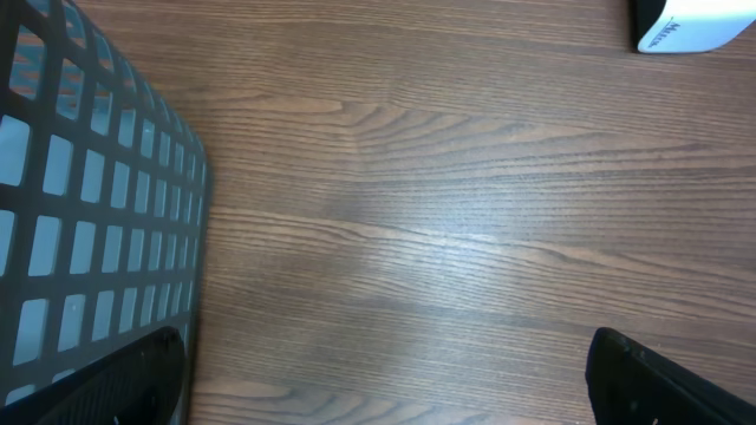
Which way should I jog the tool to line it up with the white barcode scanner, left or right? right
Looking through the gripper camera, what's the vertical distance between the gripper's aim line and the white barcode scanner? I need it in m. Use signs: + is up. +0.074
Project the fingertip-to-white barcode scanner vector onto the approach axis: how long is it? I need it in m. 0.324
